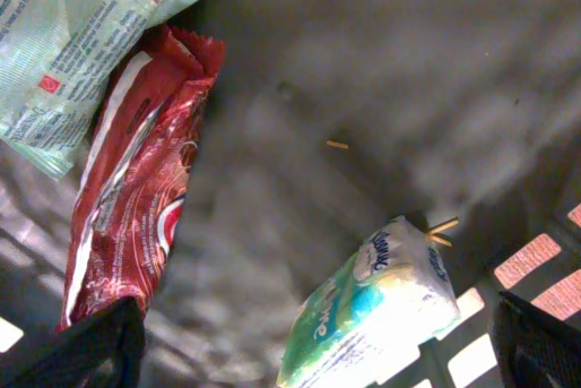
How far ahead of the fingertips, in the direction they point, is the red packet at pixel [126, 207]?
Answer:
Around 61mm.
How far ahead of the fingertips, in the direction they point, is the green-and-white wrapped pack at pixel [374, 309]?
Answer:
Around 25mm.
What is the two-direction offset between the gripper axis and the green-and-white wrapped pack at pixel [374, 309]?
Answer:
Right 21mm / down 23mm.
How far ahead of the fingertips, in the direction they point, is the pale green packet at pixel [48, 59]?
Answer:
Around 54mm.
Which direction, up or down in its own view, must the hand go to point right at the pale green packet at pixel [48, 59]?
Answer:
Up.
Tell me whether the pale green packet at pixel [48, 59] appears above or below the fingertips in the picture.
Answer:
Above.
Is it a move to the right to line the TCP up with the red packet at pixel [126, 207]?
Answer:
No.
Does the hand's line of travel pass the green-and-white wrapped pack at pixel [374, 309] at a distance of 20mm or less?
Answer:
No.
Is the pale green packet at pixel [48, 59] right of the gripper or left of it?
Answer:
Left.
